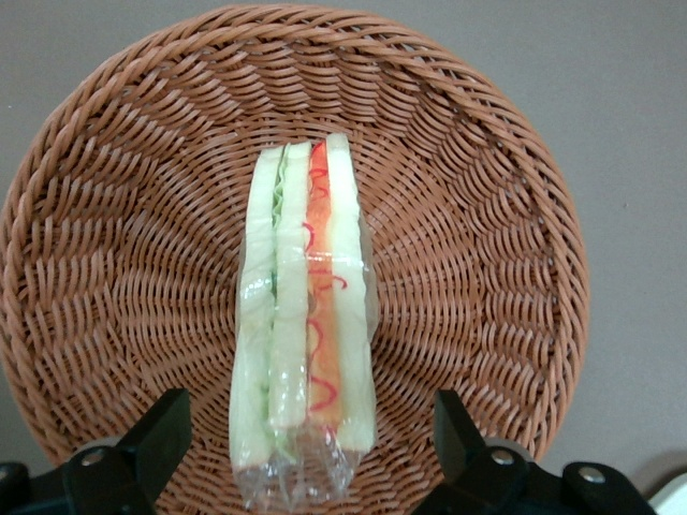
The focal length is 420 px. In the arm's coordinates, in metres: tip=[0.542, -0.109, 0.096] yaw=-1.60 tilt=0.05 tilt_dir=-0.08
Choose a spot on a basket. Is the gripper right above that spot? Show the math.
Basket: at (122, 215)
Where the gripper would land: (315, 396)
Error right in the image: about -0.115 m
Error up in the image: about 0.073 m
Image right, in the arm's axes = (cos(yaw), sin(yaw)) = (cos(-1.60), sin(-1.60)) = (-0.029, -1.000)
Image up, in the arm's axes = (-sin(yaw), cos(yaw)) = (1.000, -0.029)
Move = error right * image right + error up * image up = -0.115 * (-0.029, -1.000) + 0.073 * (1.000, -0.029) = (0.076, 0.113) m
Target = tip + move = (0.542, -0.109) + (0.076, 0.113) = (0.618, 0.004) m
Length of the move = sqrt(0.076^2 + 0.113^2) = 0.136 m
Lined up (within 0.02 m)? 0.136 >= 0.02, so no
